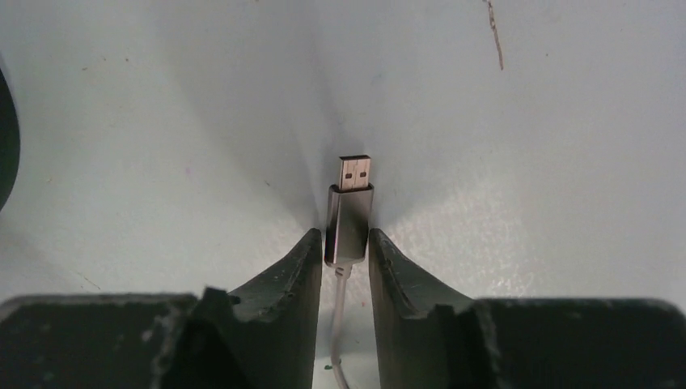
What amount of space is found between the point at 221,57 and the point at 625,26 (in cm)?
13.2

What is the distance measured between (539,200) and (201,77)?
0.138 m

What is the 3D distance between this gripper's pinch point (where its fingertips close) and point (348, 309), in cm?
4.5

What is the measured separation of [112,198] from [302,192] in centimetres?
8.1

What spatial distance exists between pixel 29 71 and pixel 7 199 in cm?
5.8

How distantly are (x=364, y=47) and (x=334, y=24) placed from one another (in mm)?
12

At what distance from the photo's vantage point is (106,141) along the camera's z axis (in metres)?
0.132

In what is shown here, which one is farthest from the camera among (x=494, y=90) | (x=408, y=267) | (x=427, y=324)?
(x=494, y=90)

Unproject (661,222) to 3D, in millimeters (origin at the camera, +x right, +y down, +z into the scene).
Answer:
(133, 12, 145)

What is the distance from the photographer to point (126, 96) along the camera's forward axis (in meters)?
0.124

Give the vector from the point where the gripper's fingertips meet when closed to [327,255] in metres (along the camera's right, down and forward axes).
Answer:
(-0.007, 0.008, 0.000)

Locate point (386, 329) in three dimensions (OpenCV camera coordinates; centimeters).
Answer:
(1.2, 4.1, 10.5)

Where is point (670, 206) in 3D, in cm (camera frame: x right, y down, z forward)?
(13.3, 0.5, 14.1)

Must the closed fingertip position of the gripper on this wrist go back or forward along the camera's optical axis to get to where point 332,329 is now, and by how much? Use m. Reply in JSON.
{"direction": "forward", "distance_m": 0.031}

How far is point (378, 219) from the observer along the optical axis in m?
0.146

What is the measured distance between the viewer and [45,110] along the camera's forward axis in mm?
127

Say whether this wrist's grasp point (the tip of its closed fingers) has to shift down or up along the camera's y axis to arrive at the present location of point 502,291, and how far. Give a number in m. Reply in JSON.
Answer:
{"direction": "down", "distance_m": 0.028}

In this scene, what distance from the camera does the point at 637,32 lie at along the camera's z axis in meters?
0.111

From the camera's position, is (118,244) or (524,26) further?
(118,244)

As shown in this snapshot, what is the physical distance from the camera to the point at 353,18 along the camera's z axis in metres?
0.111

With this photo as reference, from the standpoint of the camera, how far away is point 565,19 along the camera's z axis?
0.109 m

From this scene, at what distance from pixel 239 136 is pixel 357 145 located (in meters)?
0.045

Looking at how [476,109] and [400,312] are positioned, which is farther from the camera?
[476,109]

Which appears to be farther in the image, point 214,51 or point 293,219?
point 293,219

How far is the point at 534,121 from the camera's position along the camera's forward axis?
0.125 metres

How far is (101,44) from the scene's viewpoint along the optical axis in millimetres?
116

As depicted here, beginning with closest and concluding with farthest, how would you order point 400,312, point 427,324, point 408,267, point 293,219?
1. point 427,324
2. point 400,312
3. point 408,267
4. point 293,219
